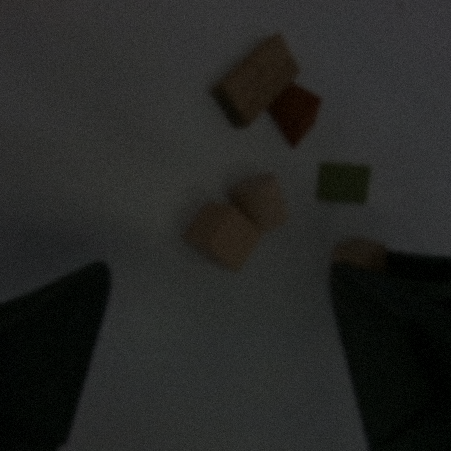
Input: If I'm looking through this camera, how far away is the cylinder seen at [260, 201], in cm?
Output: roughly 22.3 cm
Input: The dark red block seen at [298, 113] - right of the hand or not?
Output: yes
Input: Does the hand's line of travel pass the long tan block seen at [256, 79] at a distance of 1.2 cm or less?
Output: no
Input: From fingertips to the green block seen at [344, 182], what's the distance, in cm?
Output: roughly 17.0 cm
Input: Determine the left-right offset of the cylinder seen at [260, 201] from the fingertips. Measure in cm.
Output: right by 2.4 cm
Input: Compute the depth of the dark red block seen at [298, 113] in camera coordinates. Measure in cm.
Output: roughly 24.4 cm
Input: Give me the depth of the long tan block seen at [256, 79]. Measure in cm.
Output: roughly 22.4 cm
